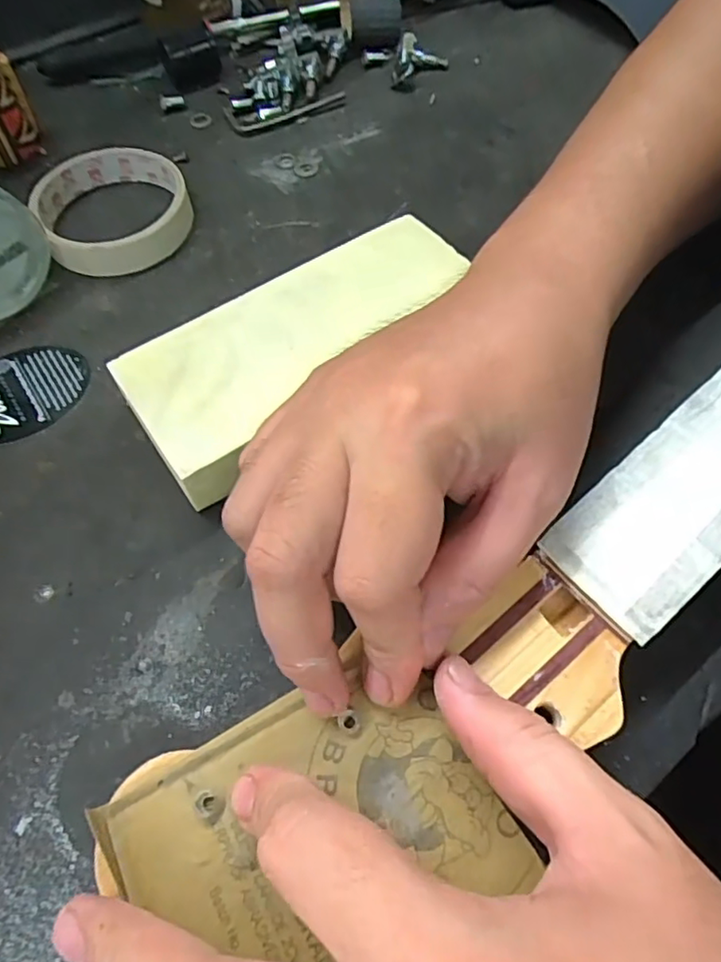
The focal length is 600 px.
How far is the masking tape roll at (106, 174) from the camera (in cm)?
34.1
